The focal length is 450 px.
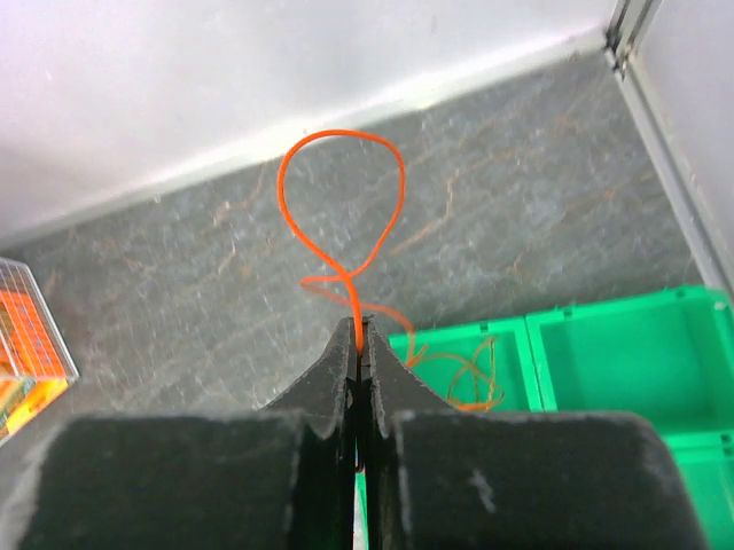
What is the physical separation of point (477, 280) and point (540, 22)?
297 mm

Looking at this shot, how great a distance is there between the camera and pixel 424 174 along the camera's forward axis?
0.52m

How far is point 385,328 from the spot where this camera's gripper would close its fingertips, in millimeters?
349

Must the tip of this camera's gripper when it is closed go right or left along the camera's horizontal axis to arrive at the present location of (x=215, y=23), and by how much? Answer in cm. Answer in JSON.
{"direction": "left", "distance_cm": 13.7}

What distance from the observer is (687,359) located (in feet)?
1.37

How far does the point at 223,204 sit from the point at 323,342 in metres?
0.23

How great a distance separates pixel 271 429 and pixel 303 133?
58.1 centimetres

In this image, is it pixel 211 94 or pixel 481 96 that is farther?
pixel 481 96

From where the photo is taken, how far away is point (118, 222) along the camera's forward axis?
0.62 meters

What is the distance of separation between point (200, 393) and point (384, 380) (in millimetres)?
496

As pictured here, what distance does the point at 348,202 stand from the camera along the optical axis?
1.768 feet

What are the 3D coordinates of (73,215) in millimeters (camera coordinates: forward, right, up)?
(638, -419, 86)

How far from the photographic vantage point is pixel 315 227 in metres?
0.54

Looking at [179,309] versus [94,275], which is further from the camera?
[94,275]

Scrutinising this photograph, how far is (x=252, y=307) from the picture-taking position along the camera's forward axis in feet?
1.77

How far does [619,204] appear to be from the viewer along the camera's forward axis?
0.46 metres

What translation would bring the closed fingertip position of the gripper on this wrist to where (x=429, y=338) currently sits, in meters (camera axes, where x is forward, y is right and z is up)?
(0.252, 0.060, -0.038)

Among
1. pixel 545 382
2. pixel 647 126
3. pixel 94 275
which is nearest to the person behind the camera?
pixel 545 382

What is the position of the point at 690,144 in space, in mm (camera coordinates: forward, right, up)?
(460, 338, 136)

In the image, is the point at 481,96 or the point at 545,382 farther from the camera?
the point at 481,96

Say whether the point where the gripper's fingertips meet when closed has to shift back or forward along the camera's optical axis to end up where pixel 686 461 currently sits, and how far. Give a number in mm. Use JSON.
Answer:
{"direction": "forward", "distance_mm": 188}

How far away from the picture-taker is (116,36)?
1.322 feet

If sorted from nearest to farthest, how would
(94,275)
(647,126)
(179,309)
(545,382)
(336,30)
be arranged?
(545,382)
(336,30)
(647,126)
(179,309)
(94,275)

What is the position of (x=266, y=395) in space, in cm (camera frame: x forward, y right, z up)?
(51.1, -11.2, -13.7)

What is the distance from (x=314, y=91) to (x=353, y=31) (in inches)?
3.54

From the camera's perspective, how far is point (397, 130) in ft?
1.78

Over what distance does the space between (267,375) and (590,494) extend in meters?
0.51
